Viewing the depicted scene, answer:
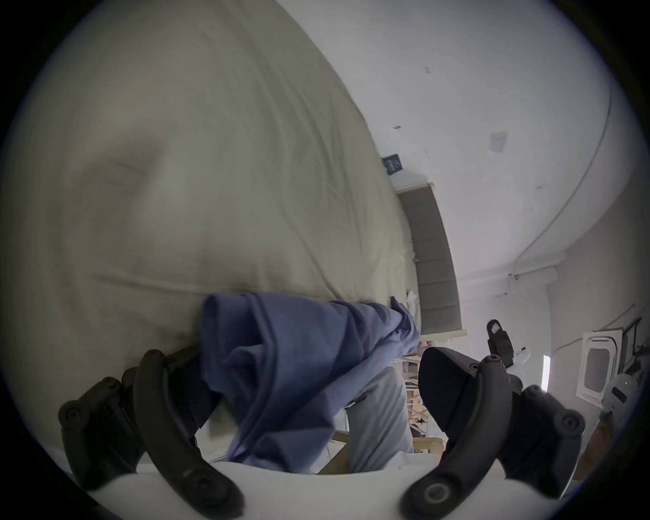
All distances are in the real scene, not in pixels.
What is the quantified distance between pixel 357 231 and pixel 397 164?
1.248m

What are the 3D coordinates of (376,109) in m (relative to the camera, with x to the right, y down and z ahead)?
(0.294, -0.874, 0.855)

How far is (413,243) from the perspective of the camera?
125.6 cm

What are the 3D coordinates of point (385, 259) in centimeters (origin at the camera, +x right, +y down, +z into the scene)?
(16.3, -0.5, 50.6)

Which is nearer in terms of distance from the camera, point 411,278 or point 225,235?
point 225,235

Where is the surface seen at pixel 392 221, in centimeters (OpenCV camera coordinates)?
(28.4, -16.6, 76.8)

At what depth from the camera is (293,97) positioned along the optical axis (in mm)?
203

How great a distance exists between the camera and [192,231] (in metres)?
0.086

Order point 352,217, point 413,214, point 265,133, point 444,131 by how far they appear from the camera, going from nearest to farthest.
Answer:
point 265,133 < point 352,217 < point 444,131 < point 413,214

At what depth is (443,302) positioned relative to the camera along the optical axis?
103.1cm

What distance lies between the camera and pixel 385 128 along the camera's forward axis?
977 millimetres

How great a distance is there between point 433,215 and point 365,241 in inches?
46.55

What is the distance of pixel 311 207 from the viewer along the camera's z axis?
200 millimetres

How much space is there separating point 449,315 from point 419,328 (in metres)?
0.207

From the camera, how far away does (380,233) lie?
1.620 ft

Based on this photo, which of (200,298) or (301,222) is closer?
(200,298)

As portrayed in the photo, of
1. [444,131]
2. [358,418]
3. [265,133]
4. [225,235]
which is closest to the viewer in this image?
[225,235]

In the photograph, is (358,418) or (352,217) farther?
(358,418)

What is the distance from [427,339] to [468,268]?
7.831 feet

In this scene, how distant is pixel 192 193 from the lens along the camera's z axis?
3.41 inches

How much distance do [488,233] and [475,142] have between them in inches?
69.53

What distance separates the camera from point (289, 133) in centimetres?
18.1

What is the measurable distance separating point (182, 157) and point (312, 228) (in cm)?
13.8
